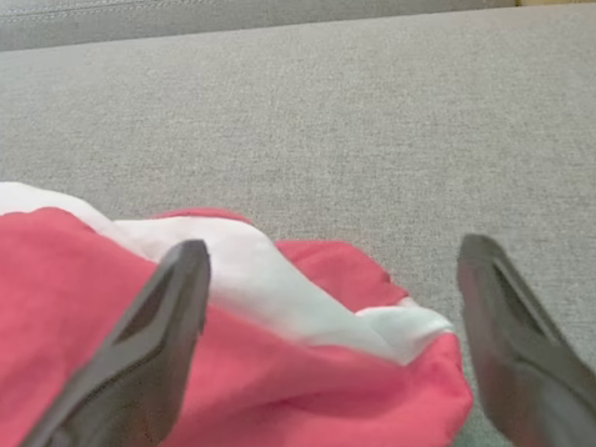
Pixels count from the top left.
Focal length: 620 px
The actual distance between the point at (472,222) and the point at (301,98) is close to 12.4 centimeters.
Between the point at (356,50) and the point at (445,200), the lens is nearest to the point at (445,200).
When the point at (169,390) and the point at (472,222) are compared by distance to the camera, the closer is the point at (169,390).
